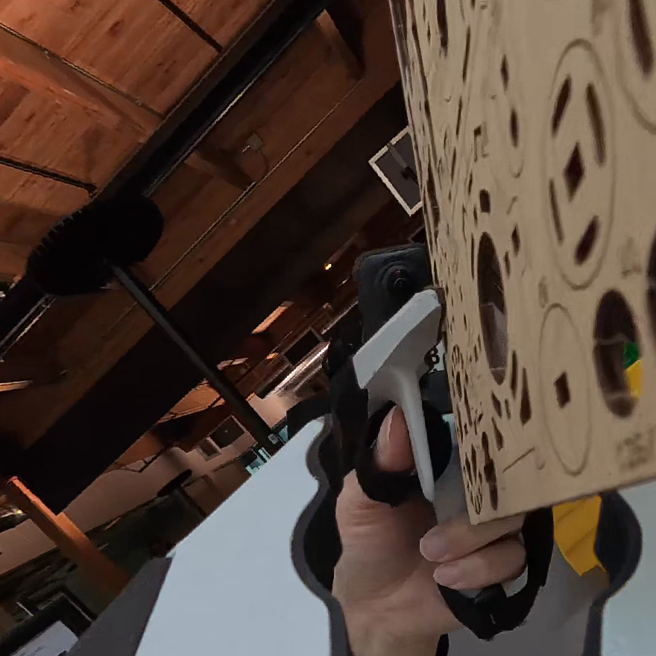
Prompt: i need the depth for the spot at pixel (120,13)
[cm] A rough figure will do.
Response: 392 cm or so.

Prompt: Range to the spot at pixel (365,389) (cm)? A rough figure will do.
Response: Approximately 22 cm.

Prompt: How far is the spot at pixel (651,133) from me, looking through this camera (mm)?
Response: About 44 mm from the camera.

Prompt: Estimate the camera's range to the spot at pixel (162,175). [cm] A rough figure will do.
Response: The spot at pixel (162,175) sits about 435 cm away.

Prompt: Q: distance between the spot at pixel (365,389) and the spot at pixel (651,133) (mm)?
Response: They're about 178 mm apart.

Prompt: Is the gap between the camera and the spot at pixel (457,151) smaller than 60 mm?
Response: no

